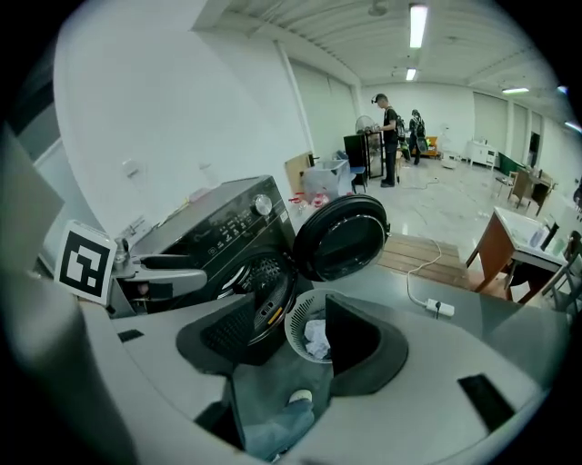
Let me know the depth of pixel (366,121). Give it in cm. Looks like 248.9 centimeters.
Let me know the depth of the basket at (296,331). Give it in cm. Looks like 63.0 centimeters.
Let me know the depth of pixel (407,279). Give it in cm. Looks like 76.0 centimeters.
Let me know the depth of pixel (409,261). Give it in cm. Looks like 94.2 centimeters.
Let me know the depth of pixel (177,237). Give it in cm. Looks like 26.3 centimeters.
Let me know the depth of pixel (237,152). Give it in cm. Looks like 108.6 centimeters.
